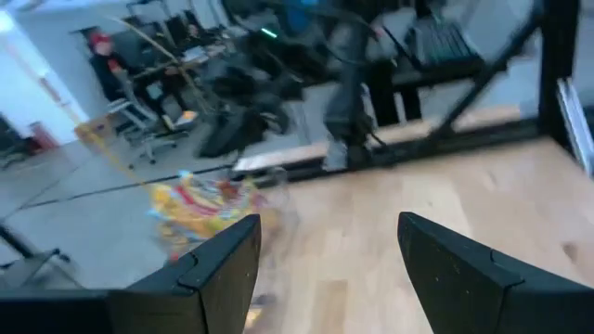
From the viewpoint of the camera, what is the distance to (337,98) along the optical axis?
62.5cm

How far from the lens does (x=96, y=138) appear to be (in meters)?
5.660

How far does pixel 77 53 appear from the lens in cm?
505.5

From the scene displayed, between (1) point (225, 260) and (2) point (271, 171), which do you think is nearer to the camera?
(1) point (225, 260)

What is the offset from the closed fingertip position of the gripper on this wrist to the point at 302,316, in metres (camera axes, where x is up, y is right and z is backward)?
(-0.190, -0.006, -0.316)

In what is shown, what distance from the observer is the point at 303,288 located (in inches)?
18.42

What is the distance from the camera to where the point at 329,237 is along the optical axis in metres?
0.540

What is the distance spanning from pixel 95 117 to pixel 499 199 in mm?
6607

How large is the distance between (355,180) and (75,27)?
20.081ft

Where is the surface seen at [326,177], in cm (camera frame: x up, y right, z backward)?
(-1.9, 6.2, -70.3)

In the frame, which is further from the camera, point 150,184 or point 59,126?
point 59,126

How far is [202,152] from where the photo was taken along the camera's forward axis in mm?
420

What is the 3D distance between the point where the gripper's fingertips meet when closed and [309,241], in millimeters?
452

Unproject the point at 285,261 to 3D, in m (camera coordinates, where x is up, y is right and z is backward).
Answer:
(-0.161, -0.025, -0.528)

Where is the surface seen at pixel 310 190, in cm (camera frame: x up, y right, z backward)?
(-4.7, 2.5, -68.0)

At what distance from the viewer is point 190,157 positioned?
11.730 feet

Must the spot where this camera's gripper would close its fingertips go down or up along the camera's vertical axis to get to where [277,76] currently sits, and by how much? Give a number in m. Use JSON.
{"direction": "up", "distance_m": 0.164}

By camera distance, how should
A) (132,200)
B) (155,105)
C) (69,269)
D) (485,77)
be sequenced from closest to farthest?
1. (485,77)
2. (69,269)
3. (132,200)
4. (155,105)

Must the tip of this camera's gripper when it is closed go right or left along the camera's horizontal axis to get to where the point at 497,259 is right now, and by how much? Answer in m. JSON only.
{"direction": "right", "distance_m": 0.035}

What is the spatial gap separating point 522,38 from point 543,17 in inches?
1.38

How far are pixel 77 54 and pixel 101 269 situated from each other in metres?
4.521

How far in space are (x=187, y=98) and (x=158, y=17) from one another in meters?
1.395

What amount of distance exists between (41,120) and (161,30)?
3.030 m

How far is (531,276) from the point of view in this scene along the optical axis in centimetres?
6.1

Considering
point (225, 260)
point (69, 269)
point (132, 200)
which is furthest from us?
point (132, 200)

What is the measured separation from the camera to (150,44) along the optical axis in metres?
4.121

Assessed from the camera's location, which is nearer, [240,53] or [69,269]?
[240,53]
